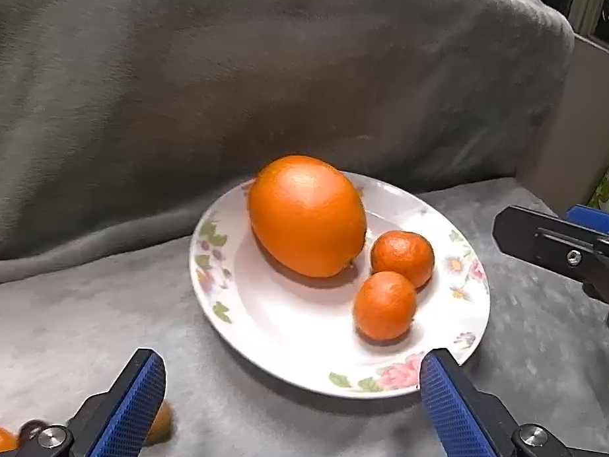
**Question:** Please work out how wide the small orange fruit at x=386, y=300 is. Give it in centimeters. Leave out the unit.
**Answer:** 3.3

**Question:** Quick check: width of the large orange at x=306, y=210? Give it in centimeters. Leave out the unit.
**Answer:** 7.3

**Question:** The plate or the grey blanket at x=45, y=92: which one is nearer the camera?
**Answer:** grey blanket

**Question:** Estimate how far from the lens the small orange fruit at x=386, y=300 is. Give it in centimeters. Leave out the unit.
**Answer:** 20.9

